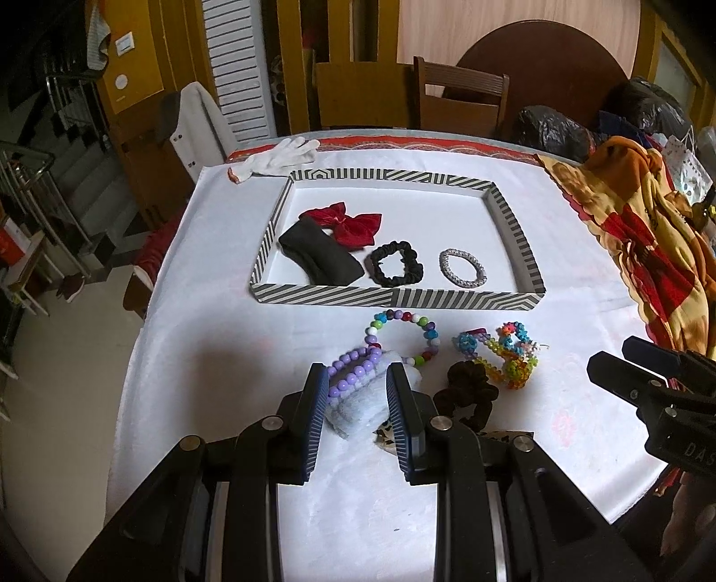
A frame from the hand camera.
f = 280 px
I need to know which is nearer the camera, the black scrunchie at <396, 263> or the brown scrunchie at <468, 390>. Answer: I'd say the brown scrunchie.
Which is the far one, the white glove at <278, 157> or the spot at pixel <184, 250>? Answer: My answer is the white glove at <278, 157>.
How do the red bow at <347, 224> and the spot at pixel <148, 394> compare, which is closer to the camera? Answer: Looks like the spot at pixel <148, 394>.
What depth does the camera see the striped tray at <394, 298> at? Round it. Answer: I'd say 27 cm.
